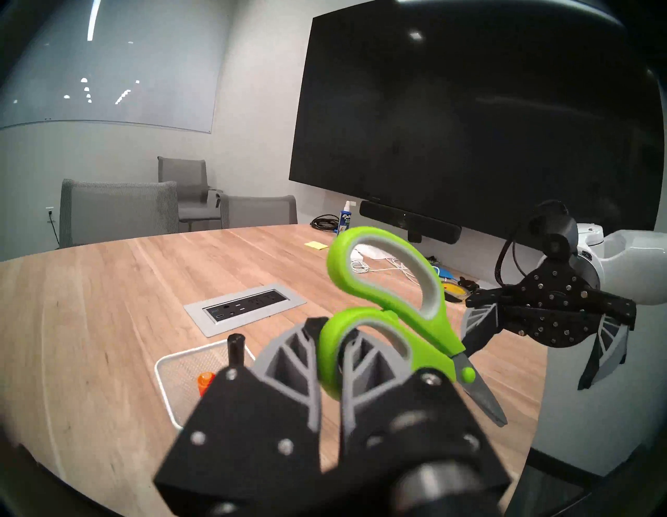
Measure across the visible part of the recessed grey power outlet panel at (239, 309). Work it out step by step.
True size ≈ 24.2 cm
Edge pixels: (194, 321), (298, 295)
Apparent size = √((298 − 194)² + (321 − 295)²) = 107 px
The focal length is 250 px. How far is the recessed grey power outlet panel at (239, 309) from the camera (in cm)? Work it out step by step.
Distance = focal length × true size ÷ apparent size = 250 × 24.2 ÷ 107 = 56.5 cm
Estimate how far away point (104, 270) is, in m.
0.56
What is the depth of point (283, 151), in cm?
171.1
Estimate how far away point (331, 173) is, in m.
1.31
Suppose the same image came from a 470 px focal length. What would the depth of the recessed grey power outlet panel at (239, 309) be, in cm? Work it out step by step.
Distance = focal length × true size ÷ apparent size = 470 × 24.2 ÷ 107 = 106.3 cm
